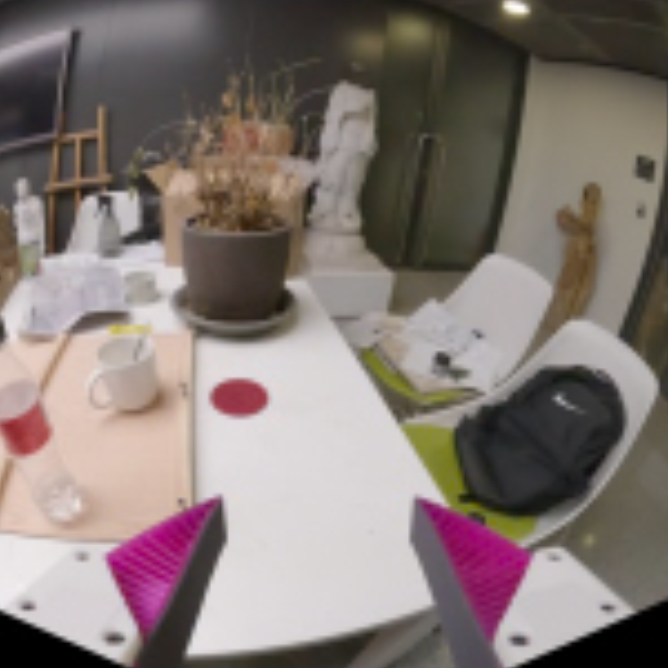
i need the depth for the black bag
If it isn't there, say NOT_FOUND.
80.0 cm
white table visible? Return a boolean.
true
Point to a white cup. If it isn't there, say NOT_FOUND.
(122,371)
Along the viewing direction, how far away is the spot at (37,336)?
64.4 cm
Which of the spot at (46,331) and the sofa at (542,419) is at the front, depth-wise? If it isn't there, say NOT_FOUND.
NOT_FOUND
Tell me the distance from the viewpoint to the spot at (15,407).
25.6 cm
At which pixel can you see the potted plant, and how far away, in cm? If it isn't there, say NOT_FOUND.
(242,220), 70.2 cm
